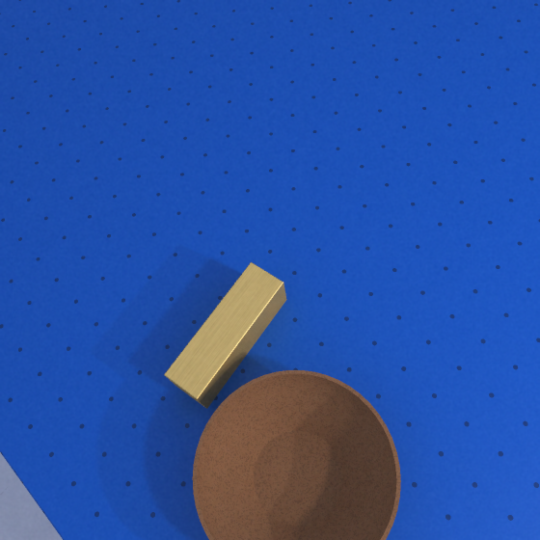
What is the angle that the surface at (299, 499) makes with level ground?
Around 0°.
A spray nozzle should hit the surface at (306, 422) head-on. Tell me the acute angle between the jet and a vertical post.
Around 42°.
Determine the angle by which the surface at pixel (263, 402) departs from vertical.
Around 38°.
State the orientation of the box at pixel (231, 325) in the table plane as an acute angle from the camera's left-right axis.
Around 55°.
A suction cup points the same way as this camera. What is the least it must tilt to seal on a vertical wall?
Around 65°.
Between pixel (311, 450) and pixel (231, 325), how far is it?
Around 15.0 cm.
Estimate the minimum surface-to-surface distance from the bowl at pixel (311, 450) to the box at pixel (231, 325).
Around 2.5 cm.
